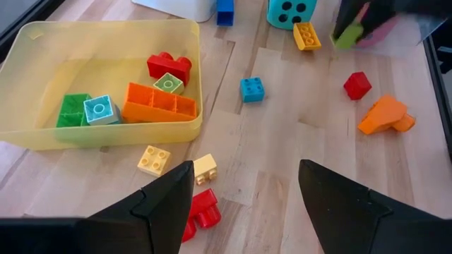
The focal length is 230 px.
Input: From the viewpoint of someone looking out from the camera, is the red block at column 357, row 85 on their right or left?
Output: right
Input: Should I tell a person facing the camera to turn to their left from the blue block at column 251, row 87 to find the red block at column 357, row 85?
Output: yes
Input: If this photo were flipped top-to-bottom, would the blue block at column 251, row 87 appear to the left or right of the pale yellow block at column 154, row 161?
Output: right
